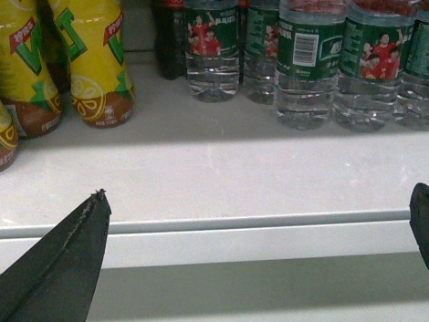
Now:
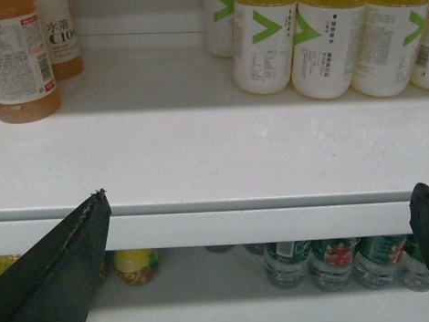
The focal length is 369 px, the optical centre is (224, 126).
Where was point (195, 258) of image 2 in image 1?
[182, 107]
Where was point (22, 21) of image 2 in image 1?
out of view
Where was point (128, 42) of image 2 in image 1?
out of view
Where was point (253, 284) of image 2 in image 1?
[259, 127]
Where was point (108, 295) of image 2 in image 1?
[61, 135]
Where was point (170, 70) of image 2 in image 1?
out of view
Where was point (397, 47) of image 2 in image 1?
out of view
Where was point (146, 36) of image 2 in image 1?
out of view
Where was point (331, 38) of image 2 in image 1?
out of view
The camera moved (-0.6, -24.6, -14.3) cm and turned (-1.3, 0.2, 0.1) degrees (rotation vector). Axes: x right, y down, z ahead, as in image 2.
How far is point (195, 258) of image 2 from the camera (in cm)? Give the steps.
Same point in image 1: (182, 107)
Lens distortion: small
Without the rotation = (182, 107) rotated by (1.3, -0.2, -0.1) degrees = (181, 99)
Shift in y = 99 - 258 = -159 px
Pixels from centre = 99 - 126 = -27 px
Depth = (focal length · move down - pixels from centre · move ahead) / shift = (369 · (-24.6) - (-27) · (-14.3)) / (-159) = (-9077.4 - 386.1) / (-159) = -9463.5 / (-159) = 59.5 cm
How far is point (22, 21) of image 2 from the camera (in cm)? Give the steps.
Same point in image 1: out of view, so can't triangulate
Depth ≈ 33.7 cm
